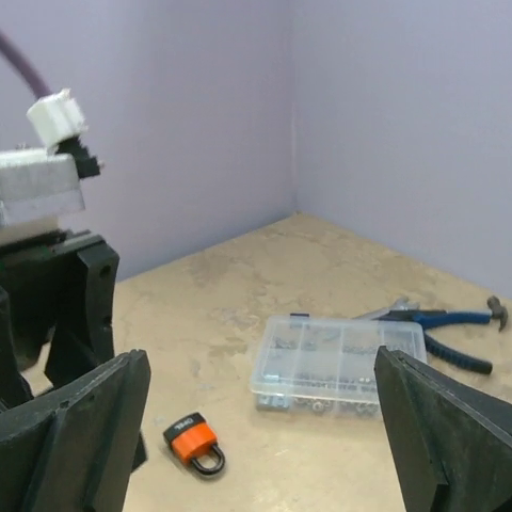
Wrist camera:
The small orange padlock at pixel 189,436 is roughly 4.3 cm across.
In the real world, the longest dimension of the small orange padlock at pixel 189,436 is about 6.8 cm.
